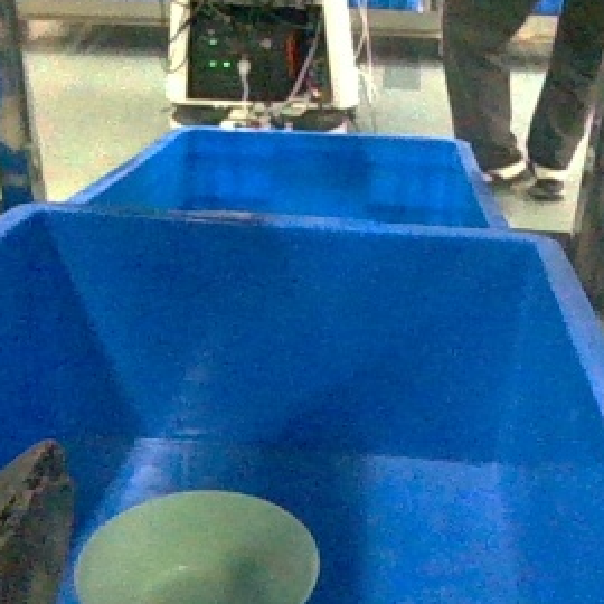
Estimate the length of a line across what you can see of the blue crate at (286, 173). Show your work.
Real span ≈ 32.1 cm
Edge pixels: (121, 165), (483, 184)
Apparent span = sqrt((483 - 121)^2 + (184 - 165)^2) = 362 px
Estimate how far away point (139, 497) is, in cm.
57.6
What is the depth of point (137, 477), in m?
0.60
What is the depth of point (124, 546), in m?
0.47
